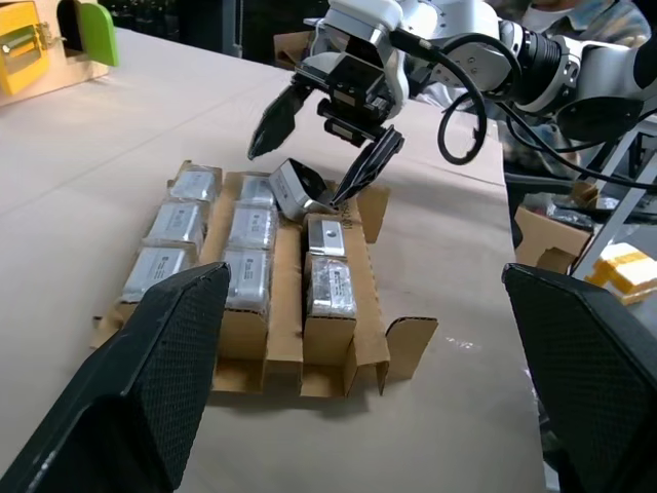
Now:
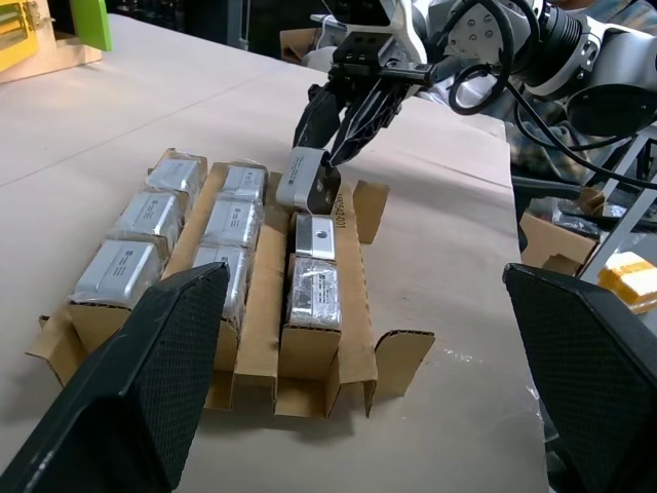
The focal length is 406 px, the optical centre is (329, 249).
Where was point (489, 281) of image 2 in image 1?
[485, 274]
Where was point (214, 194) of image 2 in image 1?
[232, 202]
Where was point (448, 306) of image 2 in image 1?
[448, 298]
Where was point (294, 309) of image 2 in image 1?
[315, 301]
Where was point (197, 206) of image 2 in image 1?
[217, 214]
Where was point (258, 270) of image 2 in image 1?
[278, 269]
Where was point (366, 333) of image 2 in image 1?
[378, 321]
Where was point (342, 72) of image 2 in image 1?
moved
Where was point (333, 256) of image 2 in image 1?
[342, 253]
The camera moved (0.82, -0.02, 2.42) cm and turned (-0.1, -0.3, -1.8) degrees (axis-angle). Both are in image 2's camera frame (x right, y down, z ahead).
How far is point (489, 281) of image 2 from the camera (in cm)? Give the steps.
In image 1: (485, 274)
Lens distortion: small
Corrected for the turn = (485, 274) rotated by (0.1, 0.3, 1.8) degrees = (487, 278)
Parallax in y = 278 - 281 = -3 px, too small to triangulate
Depth ≈ 29.3 cm
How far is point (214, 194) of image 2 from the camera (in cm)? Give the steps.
In image 1: (232, 202)
Lens distortion: small
Corrected for the turn = (232, 202) rotated by (0.1, 0.3, 1.8) degrees = (236, 198)
Parallax in x = 236 - 214 = 22 px
Pixels from centre = 236 - 329 = -93 px
Depth = (focal length · move right - pixels from centre · move ahead) / parallax = (406 · 0.82 - (-93) · 2.42) / 22 = (332.92 - (-225.06)) / 22 = 557.98 / 22 = 25.4 cm
